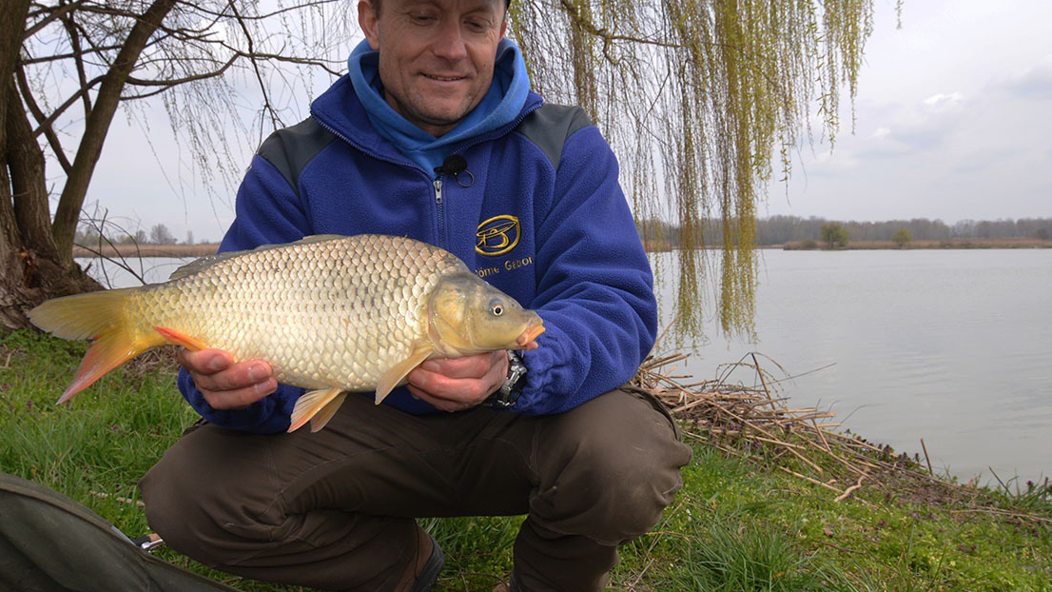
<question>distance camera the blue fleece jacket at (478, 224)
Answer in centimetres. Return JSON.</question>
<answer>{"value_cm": 139.9}</answer>
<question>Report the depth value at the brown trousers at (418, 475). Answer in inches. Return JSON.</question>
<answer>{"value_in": 52.5}</answer>
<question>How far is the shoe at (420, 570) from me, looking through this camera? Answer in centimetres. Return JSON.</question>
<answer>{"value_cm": 143.8}</answer>
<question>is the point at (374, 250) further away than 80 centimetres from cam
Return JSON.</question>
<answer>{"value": true}</answer>
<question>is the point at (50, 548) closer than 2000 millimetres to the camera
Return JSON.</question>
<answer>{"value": true}</answer>
